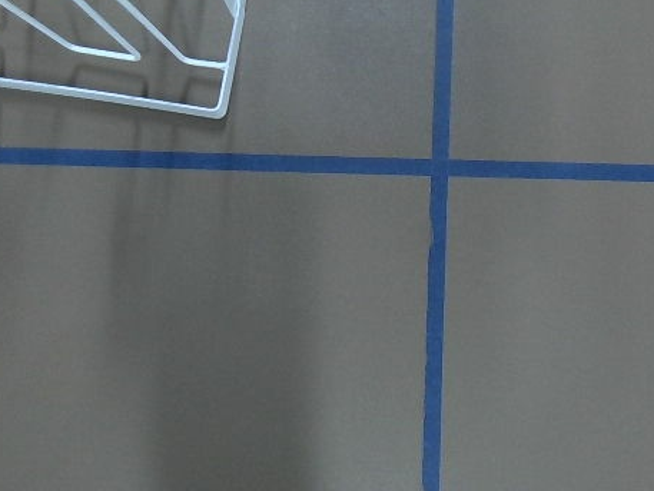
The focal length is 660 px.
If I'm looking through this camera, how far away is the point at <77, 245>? 39.0cm
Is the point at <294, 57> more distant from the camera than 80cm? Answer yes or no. no
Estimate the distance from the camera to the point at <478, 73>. 38.0cm
